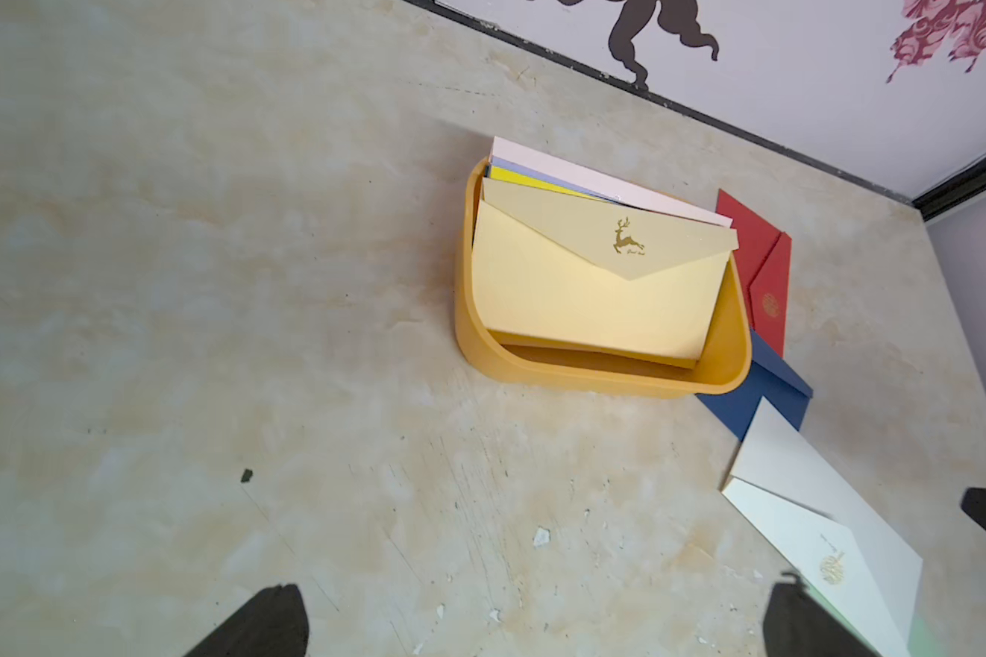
The gold emblem at pixel (624,241) is on the left or the right of the end effector?
Answer:
right
Does the cream envelope at pixel (589,271) appear on the left or right relative to the tool tip?
Answer:
right
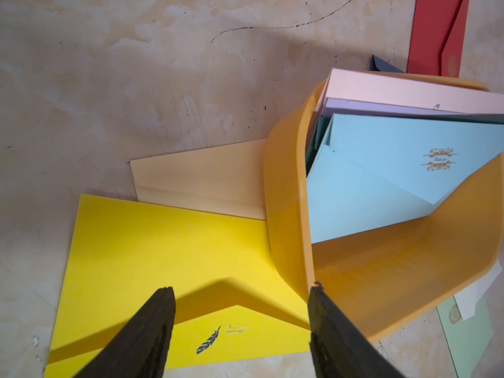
The red envelope at pixel (440,17) is on the left or the right of the end effector?
Answer:
right
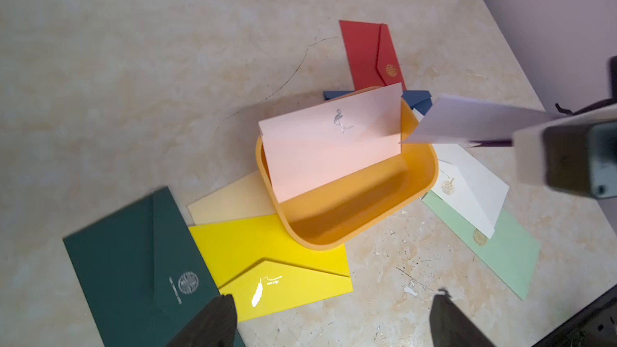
The dark green envelope at pixel (148,285) is on the left or the right of the end effector?
Answer:
left
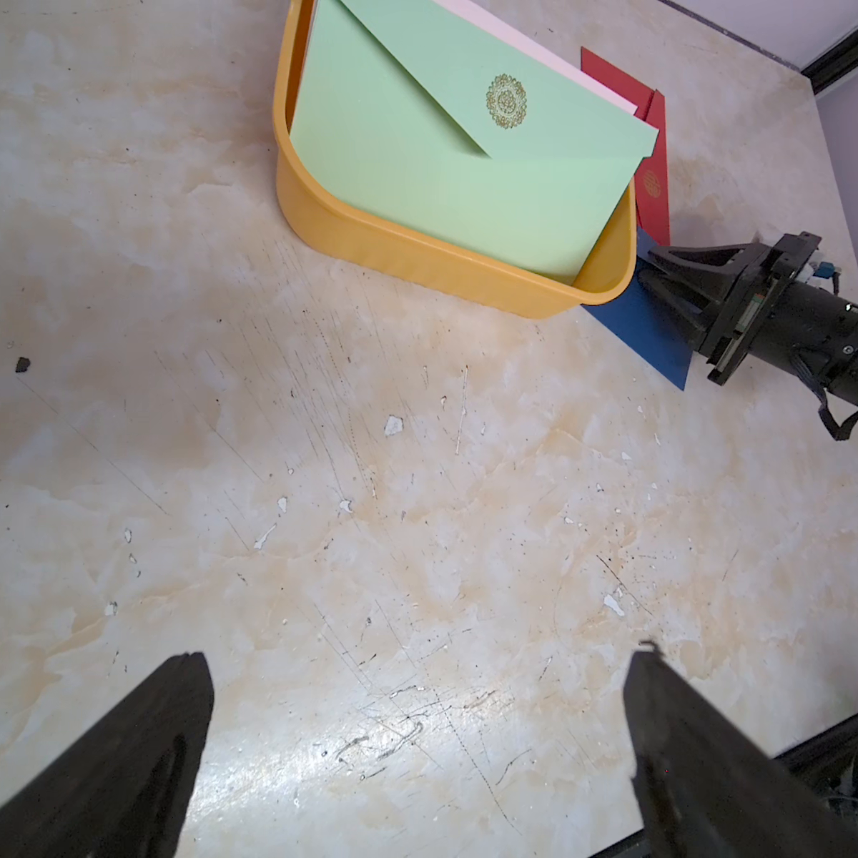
The light green envelope at pixel (441,129) is on the left or the right of the end effector?
Answer:
right
